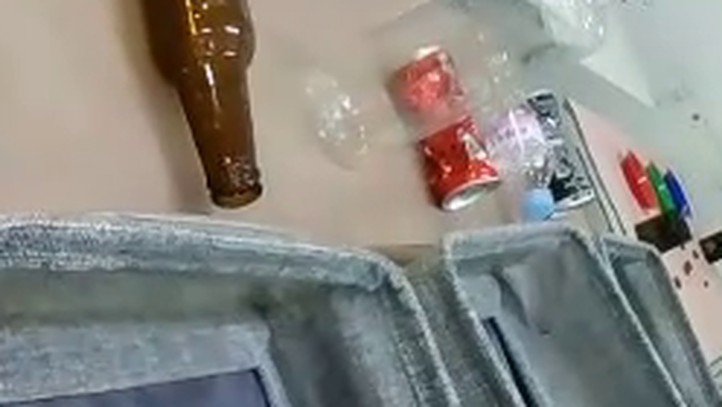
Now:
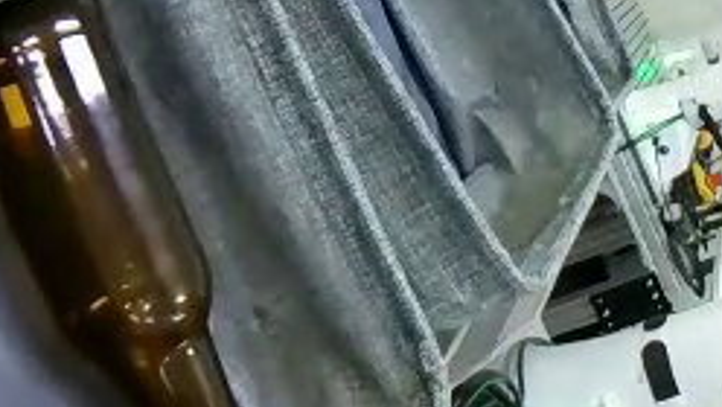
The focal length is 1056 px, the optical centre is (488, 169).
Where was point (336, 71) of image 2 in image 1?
[475, 400]
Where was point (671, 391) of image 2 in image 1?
out of view
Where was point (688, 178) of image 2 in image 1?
out of view
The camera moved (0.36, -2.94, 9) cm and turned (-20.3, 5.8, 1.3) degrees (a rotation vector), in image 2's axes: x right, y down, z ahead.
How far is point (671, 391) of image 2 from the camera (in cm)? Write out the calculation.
Match in image 1: out of view, so can't triangulate
Estimated depth: about 94.9 cm
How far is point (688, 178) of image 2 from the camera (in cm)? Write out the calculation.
Match in image 1: out of view, so can't triangulate
Estimated depth: about 214.5 cm
